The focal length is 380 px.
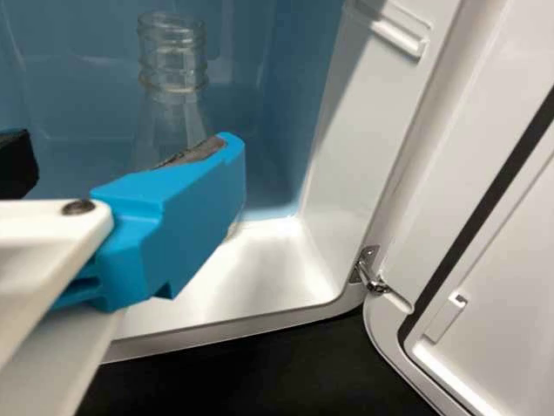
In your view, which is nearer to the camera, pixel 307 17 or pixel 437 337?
pixel 437 337

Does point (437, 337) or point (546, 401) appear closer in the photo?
point (546, 401)

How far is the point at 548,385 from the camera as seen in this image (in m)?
0.171

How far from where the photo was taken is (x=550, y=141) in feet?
0.449

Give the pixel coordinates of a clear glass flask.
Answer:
(172,61)

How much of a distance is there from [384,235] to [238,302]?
3.85 inches

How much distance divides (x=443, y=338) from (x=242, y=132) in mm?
252

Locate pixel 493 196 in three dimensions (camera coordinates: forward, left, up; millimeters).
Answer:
(158, -89, 5)

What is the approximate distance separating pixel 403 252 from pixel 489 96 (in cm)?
8.8

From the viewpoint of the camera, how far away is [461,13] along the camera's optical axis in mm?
141

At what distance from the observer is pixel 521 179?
5.81 inches

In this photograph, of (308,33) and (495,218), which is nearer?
(495,218)

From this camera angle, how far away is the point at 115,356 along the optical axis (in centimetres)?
22.0

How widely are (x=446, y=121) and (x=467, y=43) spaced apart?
31 mm

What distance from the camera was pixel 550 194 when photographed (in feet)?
0.478

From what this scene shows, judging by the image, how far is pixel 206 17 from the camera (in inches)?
11.79

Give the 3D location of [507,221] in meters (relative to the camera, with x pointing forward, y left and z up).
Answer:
(0.160, -0.096, -0.005)

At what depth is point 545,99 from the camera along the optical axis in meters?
0.133

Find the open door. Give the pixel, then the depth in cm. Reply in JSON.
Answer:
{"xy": [486, 261], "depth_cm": 17.3}
